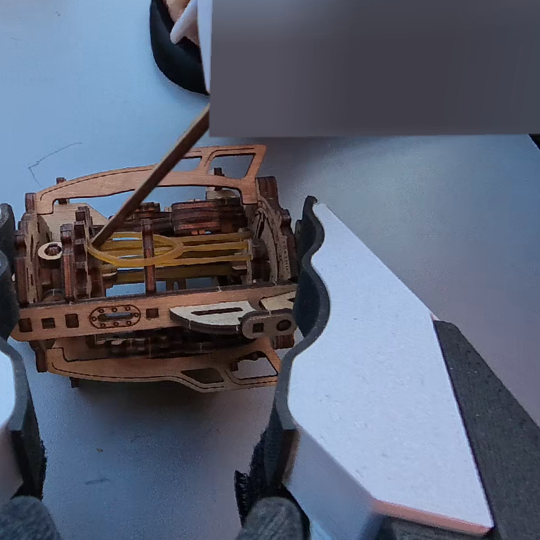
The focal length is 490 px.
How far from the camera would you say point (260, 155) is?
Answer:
about 16.1 centimeters
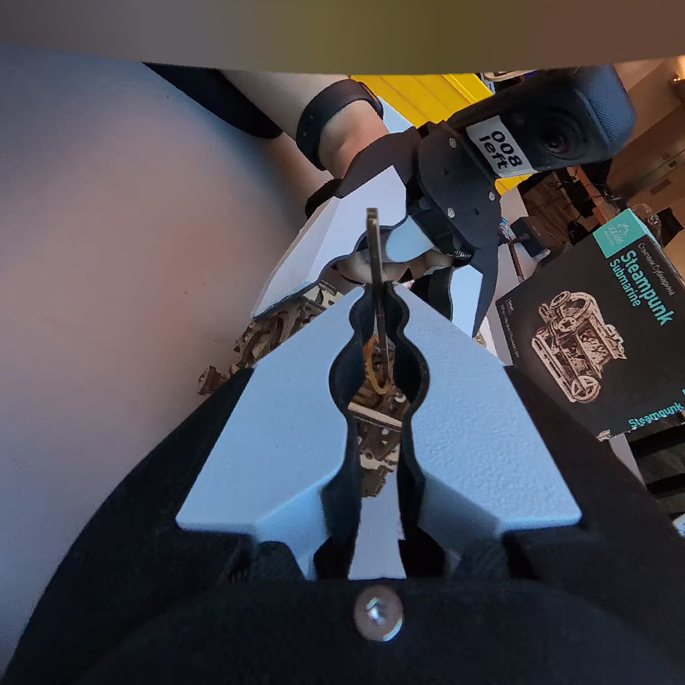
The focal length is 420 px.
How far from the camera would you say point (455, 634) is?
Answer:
about 4.9 centimeters
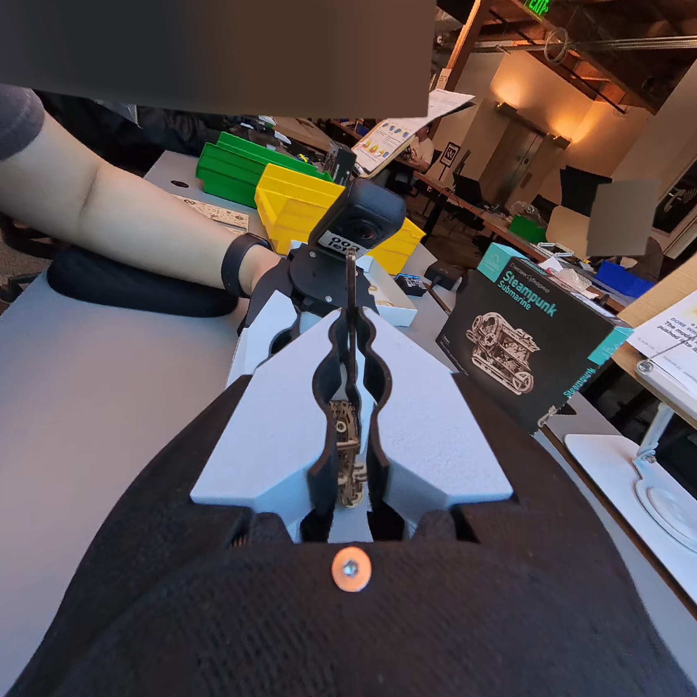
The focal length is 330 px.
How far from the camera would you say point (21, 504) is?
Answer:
about 20.1 centimeters
